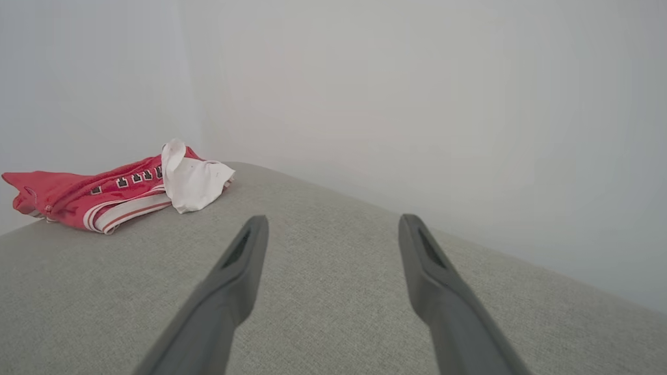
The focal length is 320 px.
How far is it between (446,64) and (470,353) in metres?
0.481

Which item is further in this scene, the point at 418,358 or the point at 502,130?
the point at 502,130

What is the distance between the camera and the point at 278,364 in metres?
0.252

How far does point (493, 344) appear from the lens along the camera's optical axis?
0.067m

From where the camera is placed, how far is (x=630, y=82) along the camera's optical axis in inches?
14.72

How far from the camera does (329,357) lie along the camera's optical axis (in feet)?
0.838

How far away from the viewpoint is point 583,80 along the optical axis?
1.303ft

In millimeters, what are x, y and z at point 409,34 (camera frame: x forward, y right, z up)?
(483, 116, 234)

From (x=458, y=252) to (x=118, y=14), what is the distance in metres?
0.818

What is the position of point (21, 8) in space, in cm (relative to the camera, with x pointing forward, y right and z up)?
(54.9, -58.8, 33.6)

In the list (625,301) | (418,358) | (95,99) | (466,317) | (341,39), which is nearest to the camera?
(466,317)

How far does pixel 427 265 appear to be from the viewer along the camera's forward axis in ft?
0.286

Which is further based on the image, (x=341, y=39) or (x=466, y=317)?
(x=341, y=39)

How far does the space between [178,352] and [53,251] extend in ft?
1.415

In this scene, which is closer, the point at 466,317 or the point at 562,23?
the point at 466,317

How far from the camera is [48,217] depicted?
1.371ft

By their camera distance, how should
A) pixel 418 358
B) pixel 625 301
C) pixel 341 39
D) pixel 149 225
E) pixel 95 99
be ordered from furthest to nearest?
pixel 95 99 → pixel 341 39 → pixel 149 225 → pixel 625 301 → pixel 418 358

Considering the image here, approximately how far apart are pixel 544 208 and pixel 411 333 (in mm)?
330

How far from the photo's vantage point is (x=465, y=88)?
472 mm

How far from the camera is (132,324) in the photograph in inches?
11.08

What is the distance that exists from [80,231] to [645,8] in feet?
2.372

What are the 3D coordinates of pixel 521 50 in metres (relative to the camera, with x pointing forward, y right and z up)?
(0.419, 0.248, 0.181)

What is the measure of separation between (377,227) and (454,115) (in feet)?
0.729
